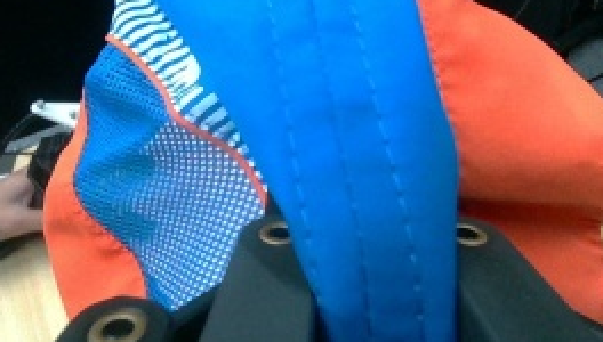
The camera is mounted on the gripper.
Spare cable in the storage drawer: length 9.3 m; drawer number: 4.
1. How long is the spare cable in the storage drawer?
The spare cable is 9.3 m long.
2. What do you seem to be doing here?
I seem to be handling a colourful fabric item with my gripper.
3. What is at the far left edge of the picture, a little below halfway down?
part of a person's hand
4. From this vantage point, how far off is the point seen at (348, 144)? Reply in plain English.
2.7 inches.
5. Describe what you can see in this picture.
A blue and orange fabric item with a mesh panel and a blue-and-white striped section fills most of the view, with dark gripper parts with brass-coloured rings at the bottom and part of a hand at the left edge.
6. Compute the depth of the surface at (508, 3) in camera coordinates. Reply in plain English.
Around 66.8 inches.
7. distance camera the surface at (409, 169)
Reply in plain English.
The camera is 2.7 inches from the surface at (409, 169).
8. How far is the surface at (378, 51) from me, looking through this camera? Reply in plain English.
Around 2.8 inches.
